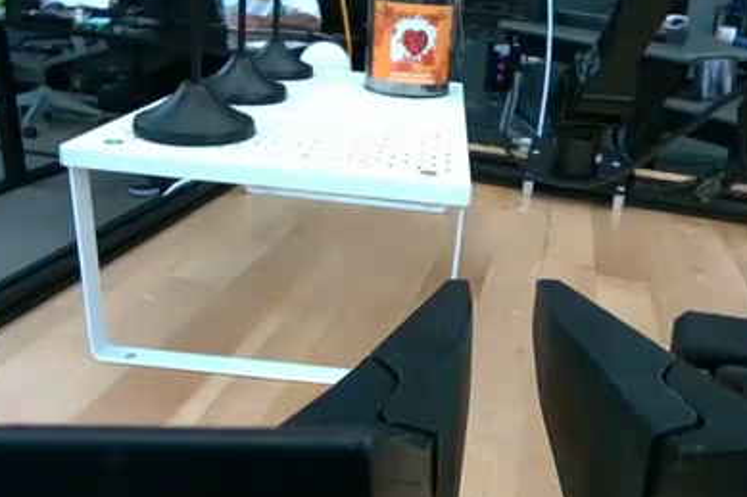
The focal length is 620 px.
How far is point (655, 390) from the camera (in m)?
0.07
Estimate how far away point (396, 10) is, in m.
0.52
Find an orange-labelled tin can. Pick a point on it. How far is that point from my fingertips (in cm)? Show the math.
Where the fingertips would meet: at (498, 306), depth ≈ 11.0 cm
Orange-labelled tin can: at (411, 20), depth ≈ 51.9 cm
Ahead = object depth - fingertip depth = 51.9 - 11.0 = 40.9 cm
Right of the fingertips ≈ -3.5 cm
Down from the fingertips ≈ -16.8 cm
Straight-line distance = √(ahead² + right² + down²) = √(40.9² + (-3.5)² + (-16.8)²) = 44.4 cm
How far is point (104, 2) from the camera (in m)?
2.30
